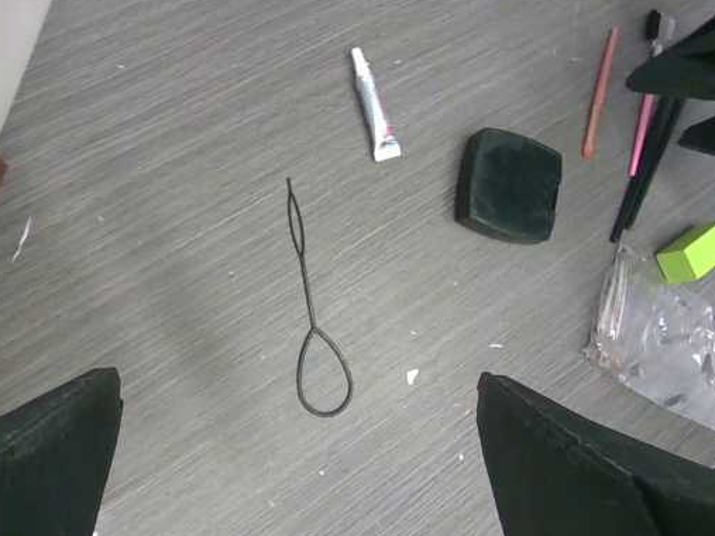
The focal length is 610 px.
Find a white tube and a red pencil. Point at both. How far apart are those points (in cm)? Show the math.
White tube: at (384, 140), depth: about 38.5 cm
Red pencil: at (608, 58), depth: about 44.4 cm
Offset across the image: about 19.0 cm
Depth offset = 44.4 - 38.5 = 5.9 cm
Total distance = sqrt(offset across the image^2 + depth offset^2) = sqrt(19.0^2 + 5.9^2) = 19.9 cm
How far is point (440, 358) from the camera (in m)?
0.394
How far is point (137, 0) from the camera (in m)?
0.350
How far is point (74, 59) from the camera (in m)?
0.338
